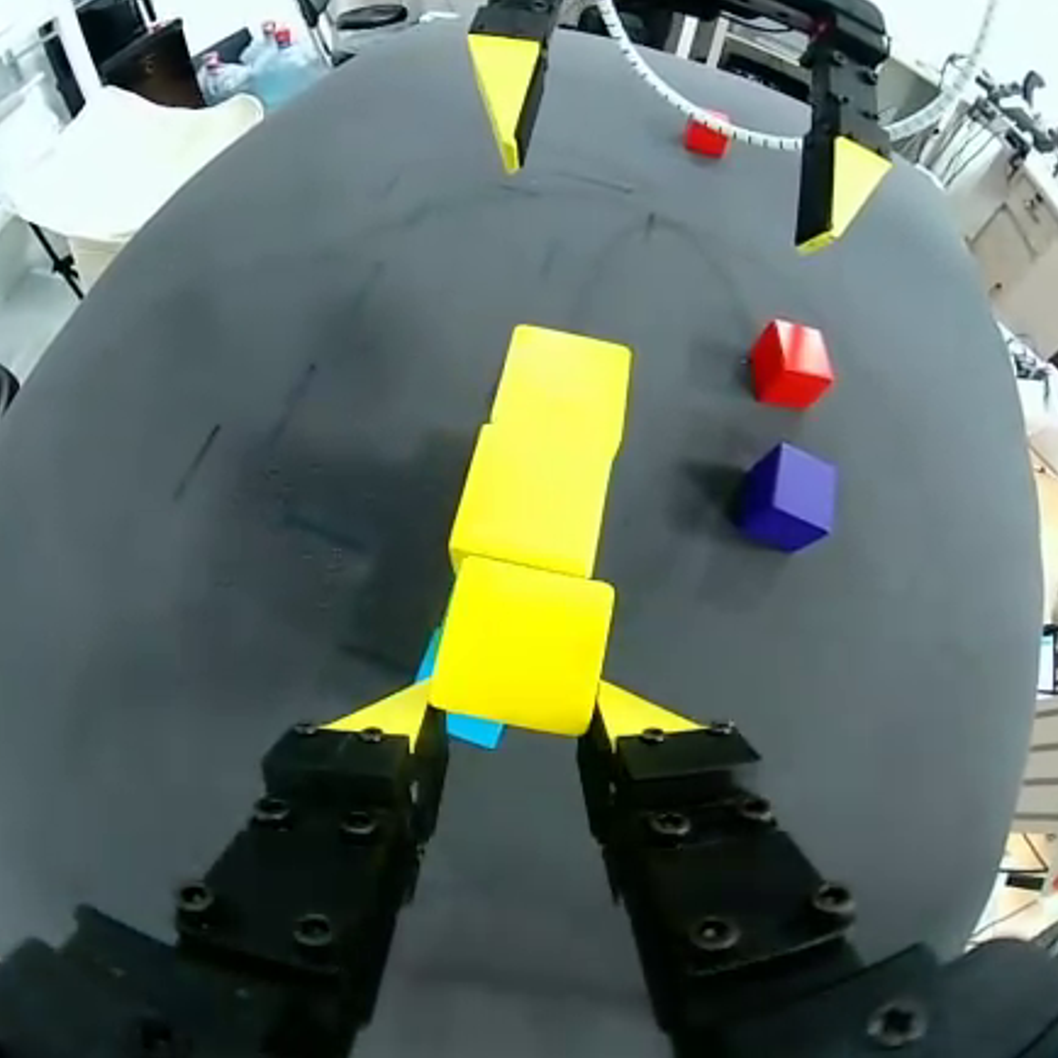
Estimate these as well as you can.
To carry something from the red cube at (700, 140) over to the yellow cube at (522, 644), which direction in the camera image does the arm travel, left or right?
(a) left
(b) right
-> a
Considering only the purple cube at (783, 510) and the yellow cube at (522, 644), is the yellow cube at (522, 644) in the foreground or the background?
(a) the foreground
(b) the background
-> a
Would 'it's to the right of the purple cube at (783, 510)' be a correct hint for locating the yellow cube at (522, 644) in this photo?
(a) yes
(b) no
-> b
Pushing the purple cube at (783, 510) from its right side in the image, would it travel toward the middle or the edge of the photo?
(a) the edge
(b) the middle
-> b
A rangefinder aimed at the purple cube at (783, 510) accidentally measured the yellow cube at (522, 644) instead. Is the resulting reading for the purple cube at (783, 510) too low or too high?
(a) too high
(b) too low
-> b
